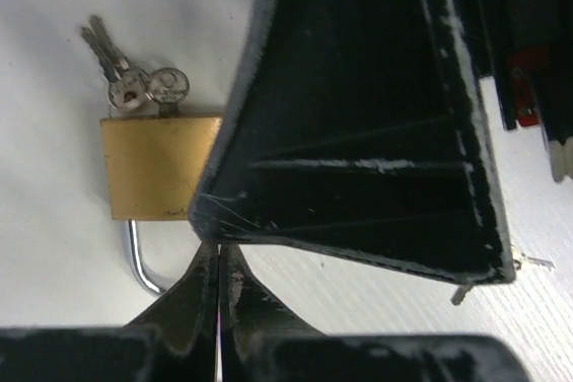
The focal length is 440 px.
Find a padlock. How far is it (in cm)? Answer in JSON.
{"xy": [157, 147], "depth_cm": 20.4}
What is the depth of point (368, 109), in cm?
7.9
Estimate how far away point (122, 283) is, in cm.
24.5
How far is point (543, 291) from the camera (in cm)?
24.2
